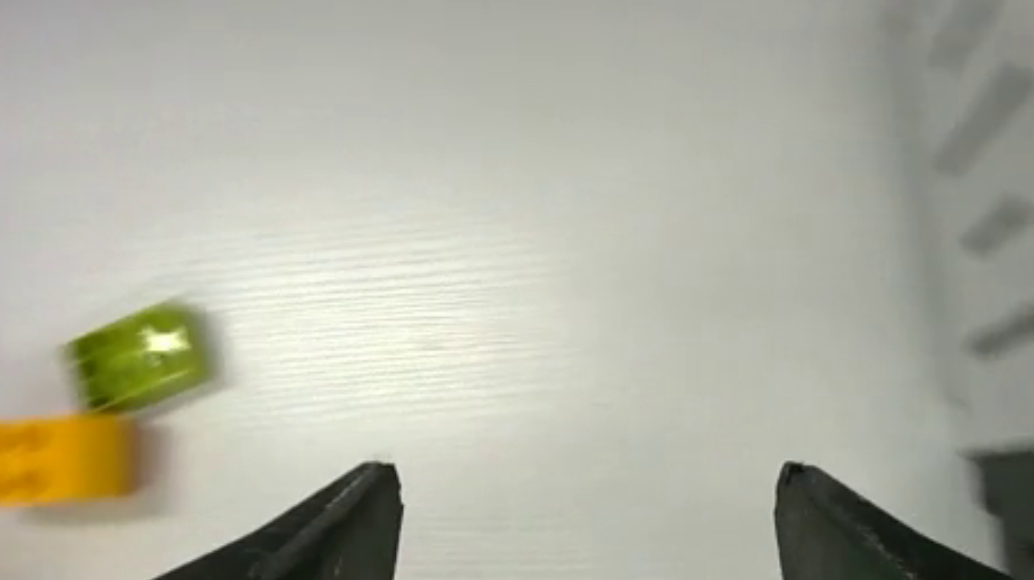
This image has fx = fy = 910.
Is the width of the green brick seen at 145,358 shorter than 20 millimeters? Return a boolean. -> False
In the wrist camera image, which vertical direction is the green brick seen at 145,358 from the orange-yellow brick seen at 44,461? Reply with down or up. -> up
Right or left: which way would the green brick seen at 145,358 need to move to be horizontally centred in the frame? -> right
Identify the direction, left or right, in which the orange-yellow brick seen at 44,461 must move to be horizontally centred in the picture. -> right
